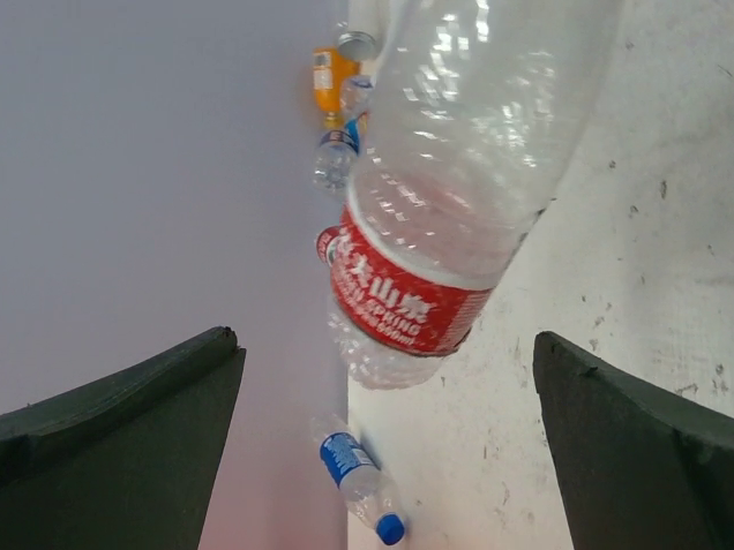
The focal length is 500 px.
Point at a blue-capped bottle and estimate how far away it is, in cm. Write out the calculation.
Location: (368, 489)
Edge pixels: (341, 493), (374, 465)
Apparent size = sqrt((374 - 341)^2 + (493 - 465)^2) = 43 px
True size: about 5.4 cm
Depth = focal length * true size / apparent size = 500 * 5.4 / 43 = 62.8 cm
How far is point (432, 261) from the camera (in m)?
0.173
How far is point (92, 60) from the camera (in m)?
0.652
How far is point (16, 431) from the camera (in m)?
0.072
